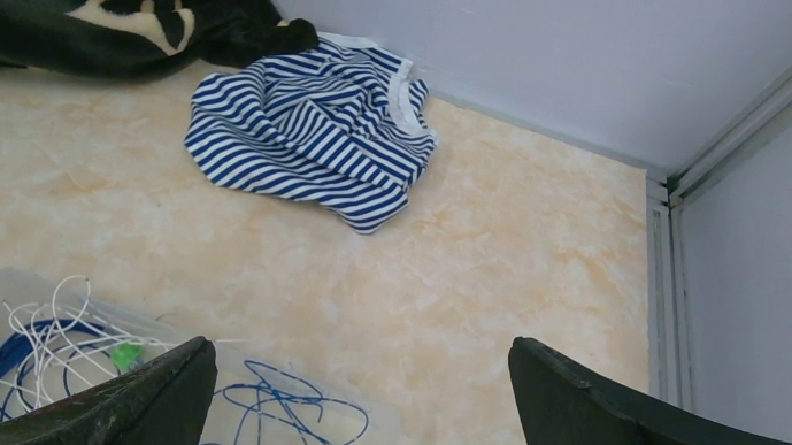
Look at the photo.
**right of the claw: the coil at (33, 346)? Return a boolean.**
false

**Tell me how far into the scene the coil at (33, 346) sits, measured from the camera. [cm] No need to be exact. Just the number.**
35

